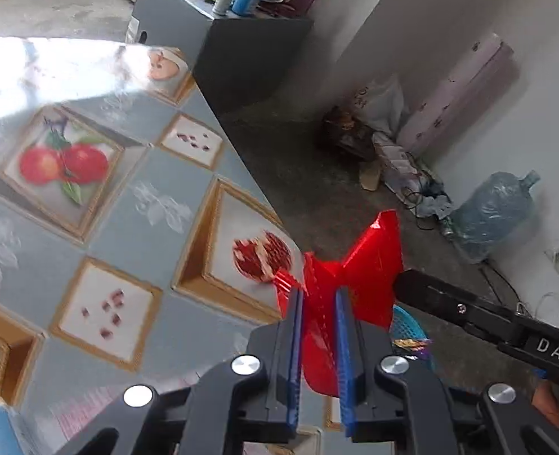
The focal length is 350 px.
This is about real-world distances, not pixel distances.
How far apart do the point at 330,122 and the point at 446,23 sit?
0.816m

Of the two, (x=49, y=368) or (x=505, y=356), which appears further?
(x=505, y=356)

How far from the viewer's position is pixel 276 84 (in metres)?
1.369

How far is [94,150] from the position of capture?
288 mm

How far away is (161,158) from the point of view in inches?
12.61

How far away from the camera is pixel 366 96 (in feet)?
4.635

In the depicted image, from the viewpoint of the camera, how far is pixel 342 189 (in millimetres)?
1264

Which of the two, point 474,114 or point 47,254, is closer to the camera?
point 47,254

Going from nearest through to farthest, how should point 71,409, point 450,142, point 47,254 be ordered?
point 71,409
point 47,254
point 450,142

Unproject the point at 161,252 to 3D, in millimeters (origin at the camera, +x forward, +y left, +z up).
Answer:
(265, 94, -20)

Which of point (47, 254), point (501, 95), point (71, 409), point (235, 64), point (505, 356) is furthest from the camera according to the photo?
point (501, 95)

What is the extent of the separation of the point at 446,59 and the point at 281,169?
1.044 m

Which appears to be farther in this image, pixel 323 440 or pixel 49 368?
pixel 323 440

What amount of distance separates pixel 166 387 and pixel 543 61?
1734 millimetres

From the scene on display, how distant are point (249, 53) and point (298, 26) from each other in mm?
251

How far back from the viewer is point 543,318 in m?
1.334

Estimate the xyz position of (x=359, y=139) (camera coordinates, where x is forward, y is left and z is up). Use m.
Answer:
(1.282, -0.304, 0.338)

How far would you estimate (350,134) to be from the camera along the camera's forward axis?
1.280 m

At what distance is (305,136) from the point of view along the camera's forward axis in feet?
4.484

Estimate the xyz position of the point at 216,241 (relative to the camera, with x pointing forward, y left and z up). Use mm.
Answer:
(296, 54, -12)

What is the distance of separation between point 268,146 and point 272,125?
13.7 centimetres

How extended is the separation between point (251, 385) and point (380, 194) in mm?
1372

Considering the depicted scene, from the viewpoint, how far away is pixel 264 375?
0.073 metres
